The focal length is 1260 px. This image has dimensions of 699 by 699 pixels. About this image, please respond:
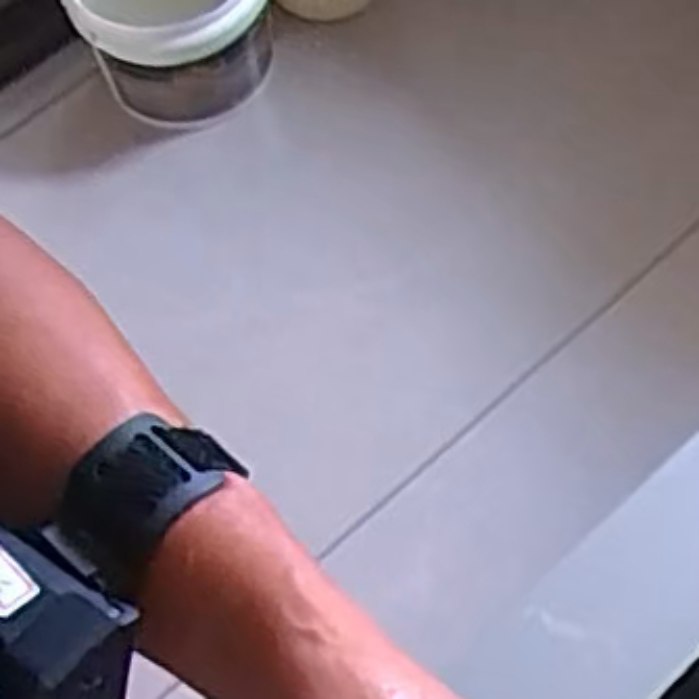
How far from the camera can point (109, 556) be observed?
14.74 inches

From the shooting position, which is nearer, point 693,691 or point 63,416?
point 63,416

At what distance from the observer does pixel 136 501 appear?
1.231 feet

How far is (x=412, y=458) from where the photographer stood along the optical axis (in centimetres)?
158.4

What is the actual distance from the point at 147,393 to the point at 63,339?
0.033 m

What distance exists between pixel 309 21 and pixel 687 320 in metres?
0.766

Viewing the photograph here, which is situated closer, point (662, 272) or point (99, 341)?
point (99, 341)

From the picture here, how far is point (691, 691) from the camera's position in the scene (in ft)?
2.175

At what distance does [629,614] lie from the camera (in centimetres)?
65.5

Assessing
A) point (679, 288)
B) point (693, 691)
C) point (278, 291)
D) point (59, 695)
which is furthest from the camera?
point (278, 291)

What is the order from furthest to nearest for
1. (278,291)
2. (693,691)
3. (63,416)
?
(278,291) > (693,691) > (63,416)

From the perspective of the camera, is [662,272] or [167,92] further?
[167,92]

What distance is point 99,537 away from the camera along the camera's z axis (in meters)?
0.377

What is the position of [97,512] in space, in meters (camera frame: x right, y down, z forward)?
(-0.076, 0.049, 0.379)

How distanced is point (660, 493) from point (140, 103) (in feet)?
4.290

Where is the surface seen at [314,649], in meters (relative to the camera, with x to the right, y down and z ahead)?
(-0.010, 0.082, 0.345)

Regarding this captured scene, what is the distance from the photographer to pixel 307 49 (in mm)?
1909

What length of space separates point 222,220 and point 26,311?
55.55 inches

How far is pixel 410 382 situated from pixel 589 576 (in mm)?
973

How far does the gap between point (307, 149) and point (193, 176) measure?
0.570 feet

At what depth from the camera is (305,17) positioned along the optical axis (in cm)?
193.1

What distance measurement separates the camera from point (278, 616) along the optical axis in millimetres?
350

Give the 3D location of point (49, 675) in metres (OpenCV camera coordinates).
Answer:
(-0.081, 0.087, 0.339)
